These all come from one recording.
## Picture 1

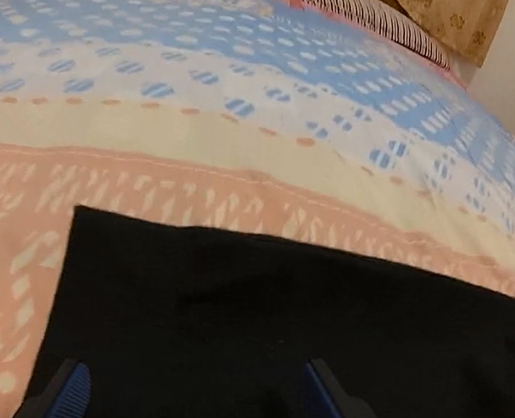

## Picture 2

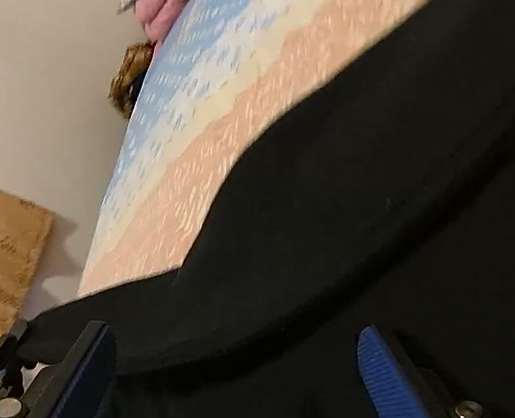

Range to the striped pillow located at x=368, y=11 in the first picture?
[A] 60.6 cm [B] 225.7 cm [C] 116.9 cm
C
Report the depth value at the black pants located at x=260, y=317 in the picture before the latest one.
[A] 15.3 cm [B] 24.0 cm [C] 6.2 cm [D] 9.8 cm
A
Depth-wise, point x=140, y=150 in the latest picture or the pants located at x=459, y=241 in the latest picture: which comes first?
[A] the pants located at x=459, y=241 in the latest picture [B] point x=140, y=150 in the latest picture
A
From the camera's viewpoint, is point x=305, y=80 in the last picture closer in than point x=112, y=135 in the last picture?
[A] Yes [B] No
A
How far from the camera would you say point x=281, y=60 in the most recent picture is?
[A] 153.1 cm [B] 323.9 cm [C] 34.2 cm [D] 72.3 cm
C
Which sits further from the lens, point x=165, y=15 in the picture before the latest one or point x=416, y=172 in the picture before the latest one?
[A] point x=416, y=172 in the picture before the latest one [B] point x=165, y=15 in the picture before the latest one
B
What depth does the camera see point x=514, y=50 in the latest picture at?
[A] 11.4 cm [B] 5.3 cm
A
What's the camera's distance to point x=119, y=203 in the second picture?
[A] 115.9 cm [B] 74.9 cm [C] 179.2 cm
B
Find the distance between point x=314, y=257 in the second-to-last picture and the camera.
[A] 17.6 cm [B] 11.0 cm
A
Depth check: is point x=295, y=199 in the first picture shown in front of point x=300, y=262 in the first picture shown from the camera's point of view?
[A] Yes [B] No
B
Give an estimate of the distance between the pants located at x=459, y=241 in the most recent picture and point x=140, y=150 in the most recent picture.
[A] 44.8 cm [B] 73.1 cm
B
